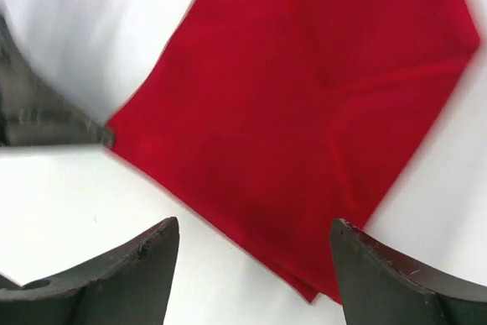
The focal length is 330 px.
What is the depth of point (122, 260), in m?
0.095
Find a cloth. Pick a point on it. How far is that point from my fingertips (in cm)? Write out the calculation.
Where the fingertips would meet: at (253, 226), depth ≈ 14.9 cm
Cloth: at (288, 101), depth ≈ 24.5 cm
Ahead = object depth − fingertip depth = 24.5 − 14.9 = 9.6 cm
Right of the fingertips ≈ 2.6 cm
Down from the fingertips ≈ -8.3 cm
Straight-line distance = √(ahead² + right² + down²) = √(9.6² + 2.6² + (-8.3)²) = 13.0 cm
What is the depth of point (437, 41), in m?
0.223
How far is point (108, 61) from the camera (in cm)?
29.8
